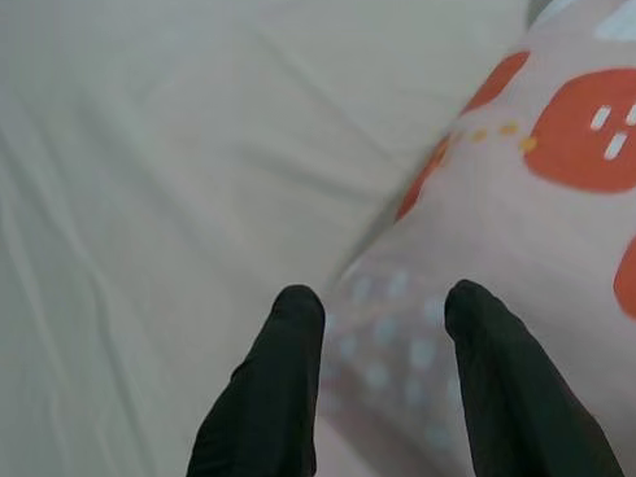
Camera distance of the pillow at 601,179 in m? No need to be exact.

0.24

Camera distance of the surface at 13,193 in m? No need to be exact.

0.48

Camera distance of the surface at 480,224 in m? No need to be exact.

0.24

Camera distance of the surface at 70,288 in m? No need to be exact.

0.42

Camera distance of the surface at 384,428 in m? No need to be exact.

0.27

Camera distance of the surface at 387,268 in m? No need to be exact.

0.27

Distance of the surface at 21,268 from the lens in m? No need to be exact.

0.44

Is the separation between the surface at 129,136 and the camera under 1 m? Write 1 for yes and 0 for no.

1

